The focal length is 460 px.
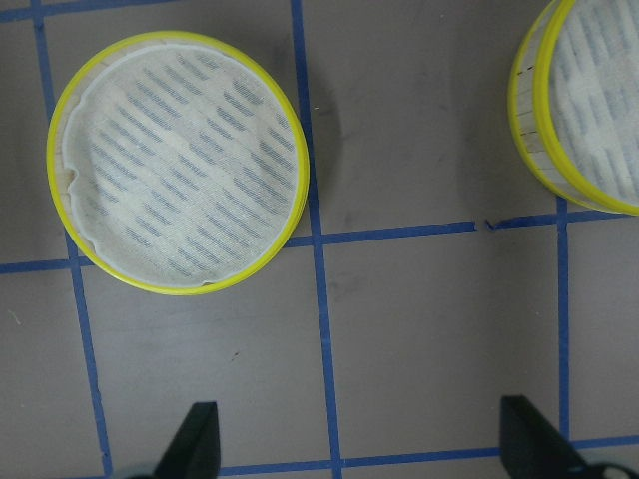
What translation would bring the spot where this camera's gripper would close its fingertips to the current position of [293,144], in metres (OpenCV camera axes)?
(-0.040, -0.142, 0.251)

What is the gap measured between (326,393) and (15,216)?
0.36 metres

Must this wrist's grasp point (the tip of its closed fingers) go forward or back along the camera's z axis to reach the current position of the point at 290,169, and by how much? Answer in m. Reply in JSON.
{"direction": "forward", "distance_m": 0.255}

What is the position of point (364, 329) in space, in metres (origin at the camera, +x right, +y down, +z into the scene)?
(0.040, 0.094, 0.465)

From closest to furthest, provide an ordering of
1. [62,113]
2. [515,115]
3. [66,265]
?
1. [62,113]
2. [515,115]
3. [66,265]

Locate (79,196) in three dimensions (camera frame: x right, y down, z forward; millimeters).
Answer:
(-221, -36, 414)

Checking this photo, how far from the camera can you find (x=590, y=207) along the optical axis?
43.1 centimetres

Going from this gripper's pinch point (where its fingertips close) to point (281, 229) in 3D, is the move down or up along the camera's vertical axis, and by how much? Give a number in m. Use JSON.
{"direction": "up", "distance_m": 0.067}

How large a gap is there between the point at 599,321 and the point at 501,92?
0.25 metres

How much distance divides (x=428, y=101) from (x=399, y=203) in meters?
0.10

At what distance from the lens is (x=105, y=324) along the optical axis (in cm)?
46.9

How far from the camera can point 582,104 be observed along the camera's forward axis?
41.3 cm

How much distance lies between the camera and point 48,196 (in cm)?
45.1

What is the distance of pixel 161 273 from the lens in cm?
42.1

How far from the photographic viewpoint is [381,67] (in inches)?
16.89

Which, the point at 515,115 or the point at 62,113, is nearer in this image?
the point at 62,113

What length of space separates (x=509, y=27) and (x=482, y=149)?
11.3 cm

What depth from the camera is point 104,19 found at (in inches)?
16.76

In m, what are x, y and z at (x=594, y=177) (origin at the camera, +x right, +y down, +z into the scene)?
(0.245, -0.054, 0.419)

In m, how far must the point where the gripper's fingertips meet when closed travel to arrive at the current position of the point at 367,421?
0.35

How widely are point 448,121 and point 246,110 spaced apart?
0.19 m

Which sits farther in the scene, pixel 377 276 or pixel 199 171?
pixel 377 276

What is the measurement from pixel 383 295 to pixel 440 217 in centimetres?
9.6

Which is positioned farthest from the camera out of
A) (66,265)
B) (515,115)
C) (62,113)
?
(66,265)

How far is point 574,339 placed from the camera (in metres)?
0.46

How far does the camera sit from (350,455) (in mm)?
485

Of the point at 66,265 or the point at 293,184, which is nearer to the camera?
the point at 293,184
